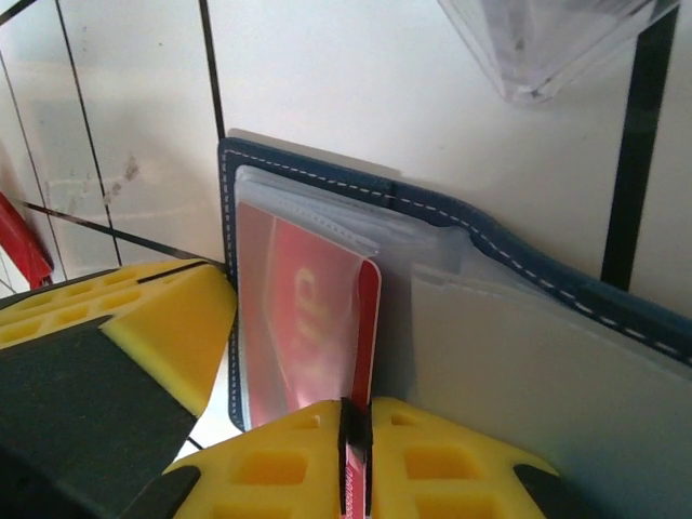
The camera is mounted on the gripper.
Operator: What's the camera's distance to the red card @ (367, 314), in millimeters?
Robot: Approximately 82 millimeters
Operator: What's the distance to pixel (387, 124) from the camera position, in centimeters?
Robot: Approximately 8.4 centimeters
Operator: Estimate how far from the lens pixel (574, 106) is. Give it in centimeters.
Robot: Approximately 6.2 centimeters
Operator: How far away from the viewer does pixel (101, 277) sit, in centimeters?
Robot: Approximately 13.7 centimeters
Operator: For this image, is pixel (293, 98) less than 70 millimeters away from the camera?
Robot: Nope
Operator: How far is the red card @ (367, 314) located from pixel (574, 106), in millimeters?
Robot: Approximately 48 millimeters
